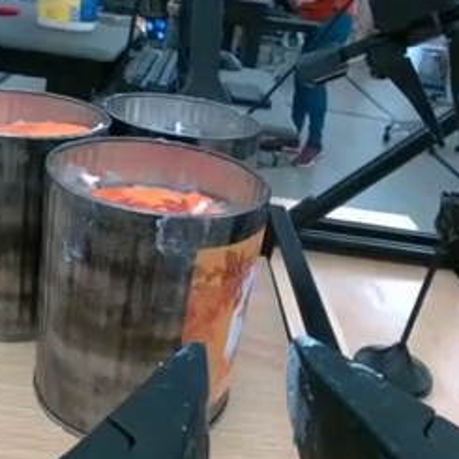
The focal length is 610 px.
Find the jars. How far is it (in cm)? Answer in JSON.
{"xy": [143, 287], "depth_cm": 17.7}
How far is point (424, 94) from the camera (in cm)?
43.9
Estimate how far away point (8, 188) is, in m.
0.220
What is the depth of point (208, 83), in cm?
69.0
